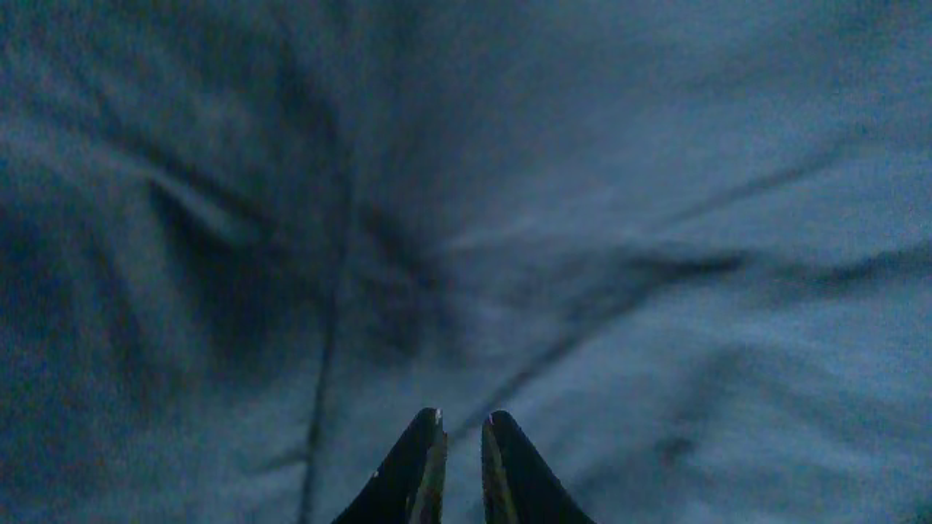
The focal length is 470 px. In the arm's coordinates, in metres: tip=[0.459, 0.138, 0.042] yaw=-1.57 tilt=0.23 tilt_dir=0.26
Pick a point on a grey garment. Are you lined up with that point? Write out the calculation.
Grey garment: at (558, 211)
Going straight down, the gripper lands at: (471, 345)
Offset right in the image ≈ 0.023 m
Offset up in the image ≈ 0.041 m
Image right, in the arm's axes = (cos(yaw), sin(yaw)) = (cos(-1.57), sin(-1.57)) = (0.001, -1.000)
Image up, in the arm's axes = (-sin(yaw), cos(yaw)) = (1.000, 0.001)
Move = offset right · image right + offset up · image up = 0.023 · (0.001, -1.000) + 0.041 · (1.000, 0.001) = (0.041, -0.023) m
Target = tip + move = (0.459, 0.138) + (0.041, -0.023) = (0.500, 0.115) m
Distance to move = √(0.041² + (-0.023)²) = 0.047 m
Lined up (within 0.02 m)? 0.047 ≥ 0.02, so no
